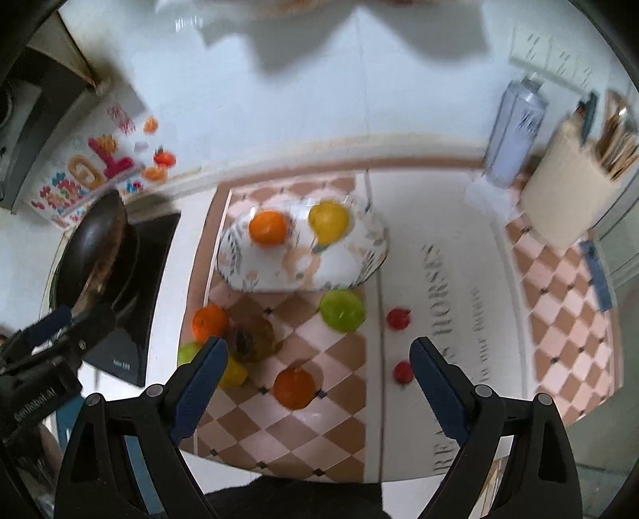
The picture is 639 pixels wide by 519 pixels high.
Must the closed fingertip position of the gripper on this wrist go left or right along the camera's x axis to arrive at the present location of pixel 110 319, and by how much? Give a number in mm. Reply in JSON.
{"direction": "left", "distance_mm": 139}

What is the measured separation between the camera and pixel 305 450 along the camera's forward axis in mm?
273

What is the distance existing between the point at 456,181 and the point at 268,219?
1.185 ft

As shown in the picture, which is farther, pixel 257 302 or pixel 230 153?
pixel 230 153

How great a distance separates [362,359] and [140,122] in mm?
596

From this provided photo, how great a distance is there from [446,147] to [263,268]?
1.412 ft

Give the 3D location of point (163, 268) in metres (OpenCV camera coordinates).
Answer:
(-0.327, -0.006, 0.452)

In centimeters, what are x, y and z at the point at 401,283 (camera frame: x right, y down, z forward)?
(12.3, 1.8, 34.8)

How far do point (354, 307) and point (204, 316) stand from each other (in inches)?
8.50

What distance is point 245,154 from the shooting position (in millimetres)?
464

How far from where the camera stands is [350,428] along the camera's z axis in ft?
0.911

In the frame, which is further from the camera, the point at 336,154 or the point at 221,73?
the point at 336,154

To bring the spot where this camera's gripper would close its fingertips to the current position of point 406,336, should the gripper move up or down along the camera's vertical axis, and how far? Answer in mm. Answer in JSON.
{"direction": "down", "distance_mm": 53}

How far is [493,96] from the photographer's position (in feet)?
0.908

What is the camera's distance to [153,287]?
1.413ft

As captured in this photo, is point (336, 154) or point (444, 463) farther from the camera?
point (336, 154)

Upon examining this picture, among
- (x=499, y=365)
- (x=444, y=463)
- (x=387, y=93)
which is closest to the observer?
(x=444, y=463)

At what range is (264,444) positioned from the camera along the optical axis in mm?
285

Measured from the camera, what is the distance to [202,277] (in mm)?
419

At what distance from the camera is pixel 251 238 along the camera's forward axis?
1.253 feet

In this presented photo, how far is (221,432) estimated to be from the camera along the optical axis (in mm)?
299

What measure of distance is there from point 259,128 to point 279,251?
0.244 meters

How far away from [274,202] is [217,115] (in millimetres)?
211

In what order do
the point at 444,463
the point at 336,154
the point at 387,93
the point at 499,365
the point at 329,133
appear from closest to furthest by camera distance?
the point at 444,463 < the point at 499,365 < the point at 387,93 < the point at 329,133 < the point at 336,154

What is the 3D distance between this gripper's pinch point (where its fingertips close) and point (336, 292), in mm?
185

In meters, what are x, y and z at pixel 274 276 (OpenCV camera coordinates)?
(-0.067, 0.009, 0.382)

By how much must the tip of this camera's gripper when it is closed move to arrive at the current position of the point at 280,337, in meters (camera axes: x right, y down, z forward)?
(-0.056, 0.060, 0.220)
